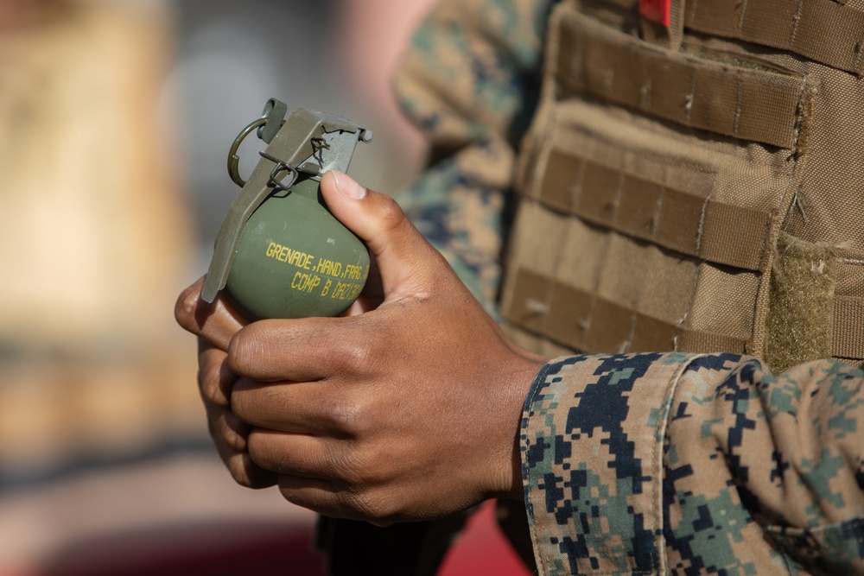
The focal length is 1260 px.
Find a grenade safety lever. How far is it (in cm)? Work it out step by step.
Location: (279, 173)
Edge pixels: (201, 297), (326, 114)
Apparent size = √((326 - 201)² + (297 - 114)²) = 222 px
Real size ≈ 8.4 cm
Depth = focal length · real size / apparent size = 1260 · 8.4 / 222 = 47.7 cm
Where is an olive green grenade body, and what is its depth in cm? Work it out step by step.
Location: (289, 224)
Edge pixels: (277, 317), (303, 110)
Apparent size = √((303 - 277)² + (317 - 110)²) = 209 px
Real size ≈ 7.9 cm
Depth = focal length · real size / apparent size = 1260 · 7.9 / 209 = 47.6 cm
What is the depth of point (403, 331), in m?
0.473
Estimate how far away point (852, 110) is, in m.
0.482
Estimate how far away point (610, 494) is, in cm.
45.4
